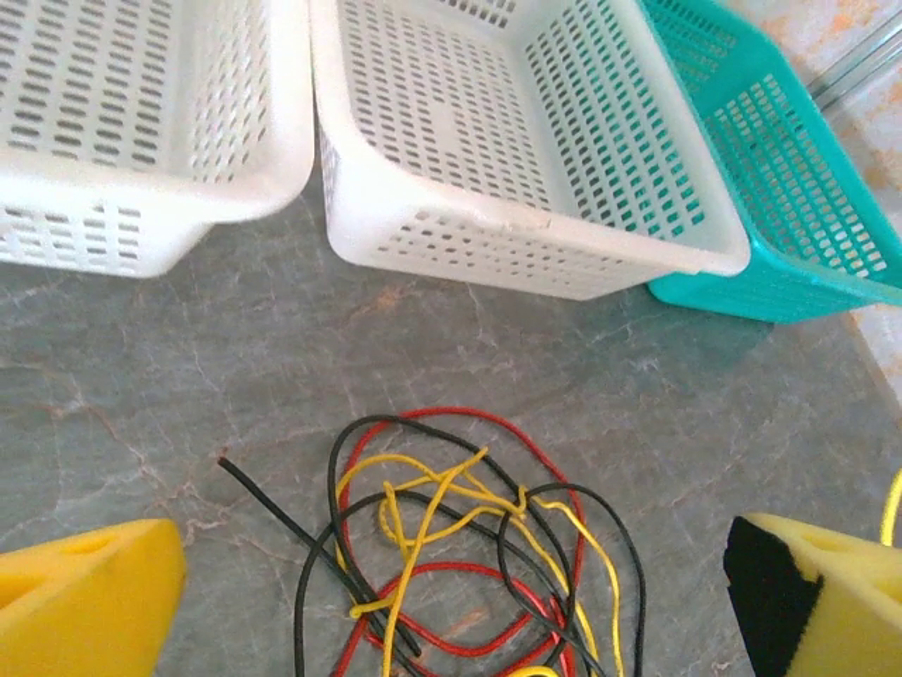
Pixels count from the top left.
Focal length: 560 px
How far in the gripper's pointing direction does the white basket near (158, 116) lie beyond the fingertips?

Around 239 millimeters forward.

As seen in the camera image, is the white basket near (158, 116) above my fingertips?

Yes.

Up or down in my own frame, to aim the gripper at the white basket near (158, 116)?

You'd move up.

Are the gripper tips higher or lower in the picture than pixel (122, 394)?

In the picture, the gripper tips appear lower than pixel (122, 394).

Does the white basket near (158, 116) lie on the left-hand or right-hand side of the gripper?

It's left for the white basket near (158, 116).

